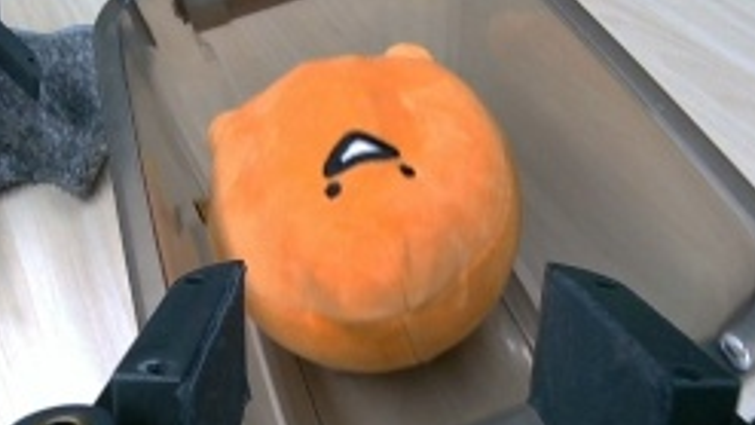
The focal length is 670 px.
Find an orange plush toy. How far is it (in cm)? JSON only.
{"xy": [365, 197], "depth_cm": 21.9}
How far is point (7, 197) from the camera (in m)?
0.40
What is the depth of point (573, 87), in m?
0.23
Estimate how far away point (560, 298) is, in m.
0.10
